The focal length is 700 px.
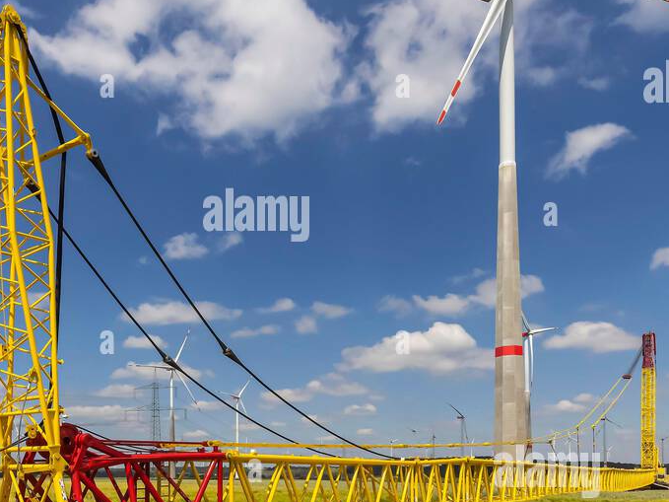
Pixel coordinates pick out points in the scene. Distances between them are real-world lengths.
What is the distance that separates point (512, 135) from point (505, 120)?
1.18 m

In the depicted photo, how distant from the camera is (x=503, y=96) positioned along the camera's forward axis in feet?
158

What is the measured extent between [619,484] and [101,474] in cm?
7222

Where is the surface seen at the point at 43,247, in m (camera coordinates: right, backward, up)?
(-10.99, -25.21, 0.15)

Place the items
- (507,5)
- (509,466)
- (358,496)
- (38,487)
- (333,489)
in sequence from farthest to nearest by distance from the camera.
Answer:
(507,5), (509,466), (358,496), (333,489), (38,487)

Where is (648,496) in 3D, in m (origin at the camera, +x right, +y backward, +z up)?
(33.96, -80.14, -26.90)

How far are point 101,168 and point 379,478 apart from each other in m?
18.4

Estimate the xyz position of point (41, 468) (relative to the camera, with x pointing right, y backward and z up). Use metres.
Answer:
(-10.30, -23.34, -7.66)

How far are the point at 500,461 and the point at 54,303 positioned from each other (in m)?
26.9

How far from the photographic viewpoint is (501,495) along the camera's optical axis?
4120 centimetres

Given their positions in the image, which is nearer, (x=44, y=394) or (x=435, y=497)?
(x=44, y=394)

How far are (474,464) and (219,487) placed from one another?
17804mm

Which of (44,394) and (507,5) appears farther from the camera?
(507,5)

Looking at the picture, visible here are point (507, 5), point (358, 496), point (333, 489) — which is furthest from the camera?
point (507, 5)

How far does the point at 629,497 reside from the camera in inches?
2882

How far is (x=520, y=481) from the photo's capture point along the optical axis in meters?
43.0

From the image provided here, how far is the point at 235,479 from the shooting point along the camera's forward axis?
28287 mm

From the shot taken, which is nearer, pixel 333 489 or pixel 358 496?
pixel 333 489

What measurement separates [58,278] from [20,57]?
337 inches

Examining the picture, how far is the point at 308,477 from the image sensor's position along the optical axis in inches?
1110

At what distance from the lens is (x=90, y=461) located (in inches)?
953

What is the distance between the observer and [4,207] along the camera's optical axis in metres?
24.5

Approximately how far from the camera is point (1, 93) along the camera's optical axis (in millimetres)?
25086
